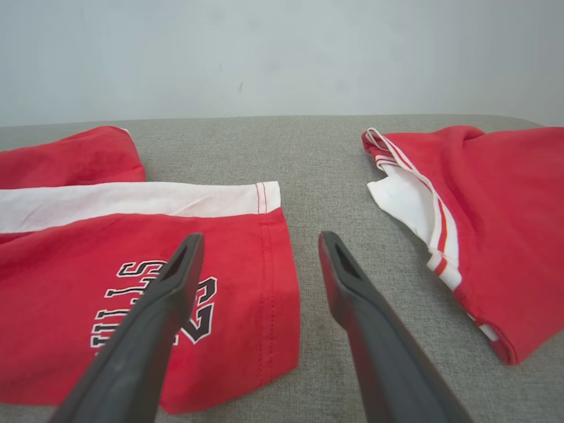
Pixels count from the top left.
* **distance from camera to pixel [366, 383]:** 67 mm
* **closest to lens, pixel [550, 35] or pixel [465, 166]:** pixel [465, 166]
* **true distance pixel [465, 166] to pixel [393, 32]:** 351 mm
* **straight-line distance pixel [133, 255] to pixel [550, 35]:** 623 mm
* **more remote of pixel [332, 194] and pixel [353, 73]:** pixel [353, 73]
